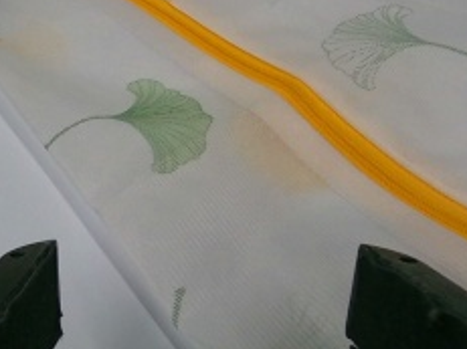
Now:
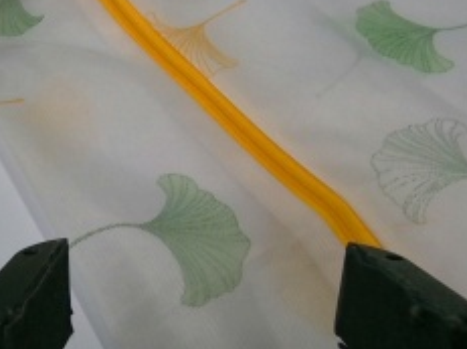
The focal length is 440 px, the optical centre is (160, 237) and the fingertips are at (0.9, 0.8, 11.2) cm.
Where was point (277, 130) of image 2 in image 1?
[234, 34]
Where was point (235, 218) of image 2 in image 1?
[199, 105]
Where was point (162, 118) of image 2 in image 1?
[129, 37]
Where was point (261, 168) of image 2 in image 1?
[222, 66]
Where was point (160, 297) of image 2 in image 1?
[132, 169]
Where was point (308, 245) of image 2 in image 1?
[266, 117]
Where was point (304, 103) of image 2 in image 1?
[258, 9]
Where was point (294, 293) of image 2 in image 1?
[255, 153]
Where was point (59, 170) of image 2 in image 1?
[37, 87]
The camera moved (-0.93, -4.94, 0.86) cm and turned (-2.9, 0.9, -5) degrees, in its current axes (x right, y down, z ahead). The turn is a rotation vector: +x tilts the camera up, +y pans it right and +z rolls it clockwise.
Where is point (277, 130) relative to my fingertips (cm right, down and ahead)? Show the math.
Same point in image 1: (234, 34)
Lens distortion: small
Corrected for the turn = (234, 34) rotated by (2.9, -0.9, 5) degrees = (247, 14)
Disparity in y = 14 - 130 = -116 px
Pixels from centre = 14 - 237 = -223 px
Depth = (focal length * move down - pixels from centre * move ahead) / disparity = (440 * (-4.94) - (-223) * 0.86) / (-116) = (-2173.6 - (-191.78)) / (-116) = -1981.82 / (-116) = 17.1 cm
Right of the camera = (x - centre x) * depth / focal length = (277 - 160) * 17.1 / 440 = 4.5 cm
Down from the camera = (y - centre y) * depth / focal length = (130 - 237) * 17.1 / 440 = -4.2 cm
From the fingertips = (right, down, depth) - fingertips = (4.5, -4.2, 17.1) - (0.9, 0.8, 11.2) = (3.6, -5.0, 5.9) cm
Would the fingertips close on that exact spot? no
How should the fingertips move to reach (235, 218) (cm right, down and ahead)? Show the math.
Same point in image 1: (199, 105)
Lens distortion: small
Corrected for the turn = (199, 105) rotated by (2.9, -0.9, 5) degrees = (205, 84)
Disparity in y = 84 - 218 = -134 px
Pixels from centre = 84 - 237 = -153 px
Depth = (focal length * move down - pixels from centre * move ahead) / disparity = (440 * (-4.94) - (-153) * 0.86) / (-134) = (-2173.6 - (-131.58)) / (-134) = -2042.02 / (-134) = 15.2 cm
Right of the camera = (x - centre x) * depth / focal length = (235 - 160) * 15.2 / 440 = 2.6 cm
Down from the camera = (y - centre y) * depth / focal length = (218 - 237) * 15.2 / 440 = -0.7 cm
From the fingertips = (right, down, depth) - fingertips = (2.6, -0.7, 15.2) - (0.9, 0.8, 11.2) = (1.7, -1.5, 4.0) cm
Would the fingertips close on that exact spot? no
